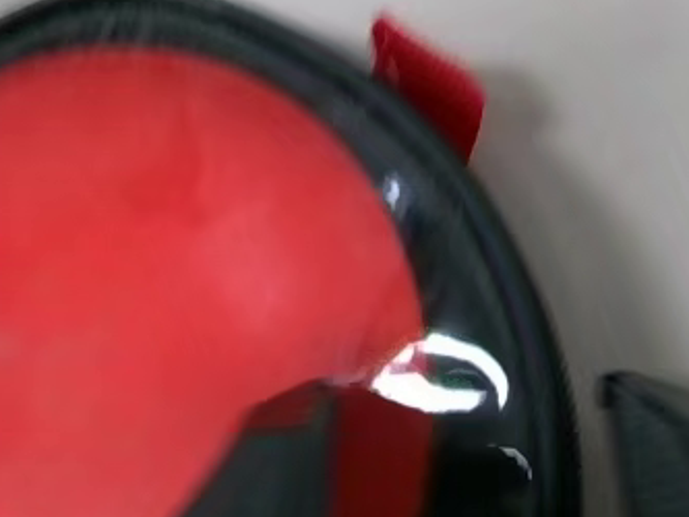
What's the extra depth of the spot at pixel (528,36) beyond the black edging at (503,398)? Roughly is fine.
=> 5 cm
